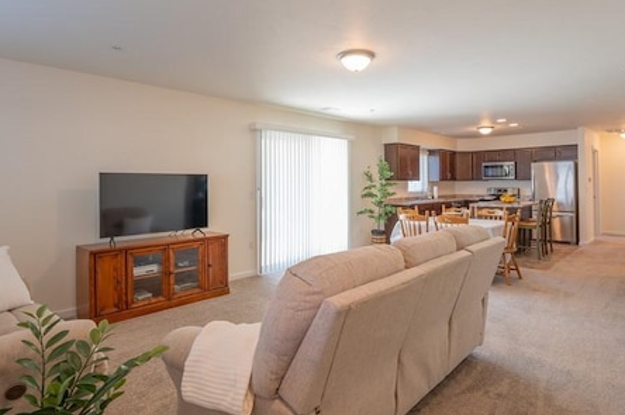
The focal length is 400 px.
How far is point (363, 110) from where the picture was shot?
595 cm

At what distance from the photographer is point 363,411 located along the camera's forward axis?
1742 millimetres

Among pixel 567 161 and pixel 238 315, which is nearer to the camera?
pixel 238 315

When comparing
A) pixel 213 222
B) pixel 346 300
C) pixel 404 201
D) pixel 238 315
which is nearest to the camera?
pixel 346 300

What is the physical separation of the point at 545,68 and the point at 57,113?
15.6 ft

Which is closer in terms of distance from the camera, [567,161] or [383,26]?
[383,26]

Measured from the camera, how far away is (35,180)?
3763 millimetres

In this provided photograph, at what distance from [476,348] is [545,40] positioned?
2479 mm

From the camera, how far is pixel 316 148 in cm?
644

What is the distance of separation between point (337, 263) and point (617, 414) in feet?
6.50

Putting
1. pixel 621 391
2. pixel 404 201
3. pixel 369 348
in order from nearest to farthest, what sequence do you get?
1. pixel 369 348
2. pixel 621 391
3. pixel 404 201

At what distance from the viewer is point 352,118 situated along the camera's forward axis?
6756 millimetres

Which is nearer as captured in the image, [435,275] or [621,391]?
[435,275]

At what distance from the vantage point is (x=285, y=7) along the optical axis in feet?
8.41

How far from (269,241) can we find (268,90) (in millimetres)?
2137

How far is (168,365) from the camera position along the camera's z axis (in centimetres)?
177

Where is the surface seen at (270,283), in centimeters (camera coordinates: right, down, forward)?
(-53, 99, 520)

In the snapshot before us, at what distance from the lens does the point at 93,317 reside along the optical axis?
145 inches

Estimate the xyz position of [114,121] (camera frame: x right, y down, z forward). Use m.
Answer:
(-2.08, -0.91, 4.25)

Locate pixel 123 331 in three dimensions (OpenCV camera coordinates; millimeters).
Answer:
(-1674, 1098, 3587)

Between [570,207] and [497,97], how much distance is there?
4.12 m

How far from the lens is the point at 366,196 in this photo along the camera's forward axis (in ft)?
23.4

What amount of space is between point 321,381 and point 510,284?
4232 mm
